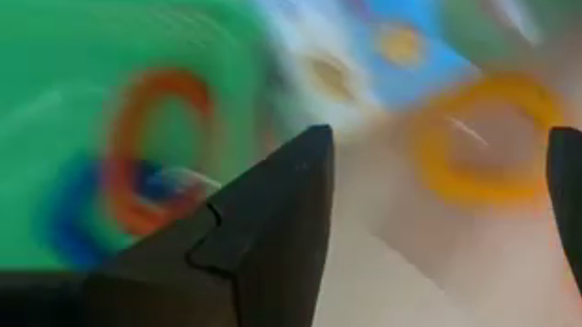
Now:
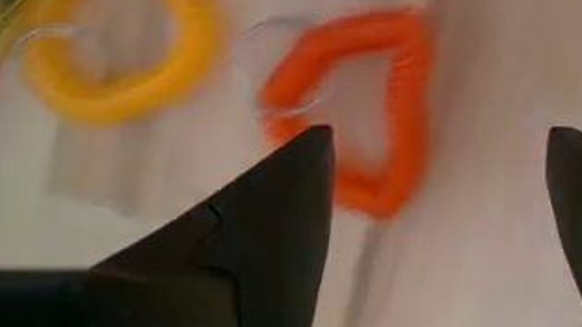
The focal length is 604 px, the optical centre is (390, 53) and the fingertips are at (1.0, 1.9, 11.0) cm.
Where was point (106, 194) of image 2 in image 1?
[419, 255]
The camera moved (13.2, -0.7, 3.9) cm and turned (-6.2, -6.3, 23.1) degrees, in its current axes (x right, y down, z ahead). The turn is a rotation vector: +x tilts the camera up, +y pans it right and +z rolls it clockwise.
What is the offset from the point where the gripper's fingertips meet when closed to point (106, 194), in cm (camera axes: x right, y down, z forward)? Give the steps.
Same point in image 1: (419, 255)
Lens distortion: small
With the camera's turn undone = (419, 255) rotated by (6.2, 6.3, -23.1) degrees = (546, 149)
Shift in x = 546 - 106 = 440 px
Pixels from centre = 546 - 390 = 156 px
Depth = (focal length × move right - pixels from centre × move ahead) / shift = (604 × 13.2 - 156 × 3.9) / 440 = (7972.8 - 608.4) / 440 = 7364.4 / 440 = 16.7 cm
Right of the camera = (x - centre x) × depth / focal length = (106 - 390) × 16.7 / 604 = -7.9 cm
Down from the camera = (y - centre y) × depth / focal length = (194 - 53) × 16.7 / 604 = 3.9 cm
Offset = (right, down, depth) - fingertips = (-7.9, 3.9, 16.7) - (1.0, 1.9, 11.0) = (-8.9, 2.0, 5.7) cm
Would the fingertips close on that exact spot? no
